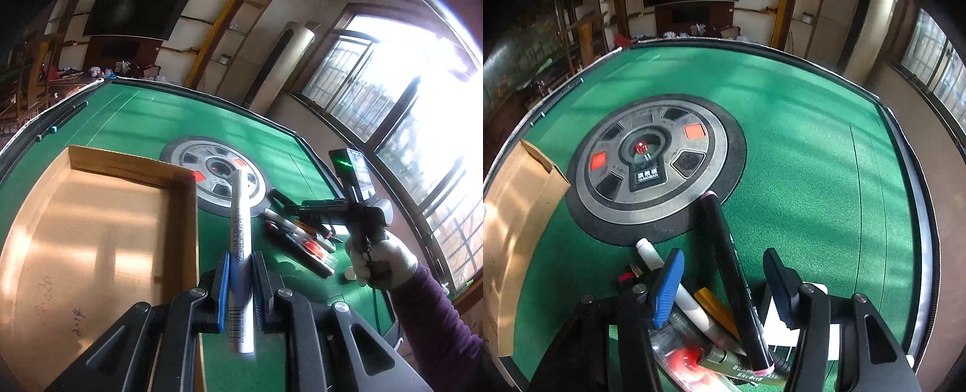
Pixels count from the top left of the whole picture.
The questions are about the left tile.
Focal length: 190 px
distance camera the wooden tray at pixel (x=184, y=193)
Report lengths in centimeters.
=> 24.2 cm
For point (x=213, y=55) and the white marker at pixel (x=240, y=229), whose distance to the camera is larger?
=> Point (x=213, y=55)
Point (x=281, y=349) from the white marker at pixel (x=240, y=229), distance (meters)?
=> 0.167 m
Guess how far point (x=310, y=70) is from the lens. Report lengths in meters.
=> 1.644 m
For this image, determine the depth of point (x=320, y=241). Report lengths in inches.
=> 11.9 in
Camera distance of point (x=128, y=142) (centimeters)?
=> 28.2 cm
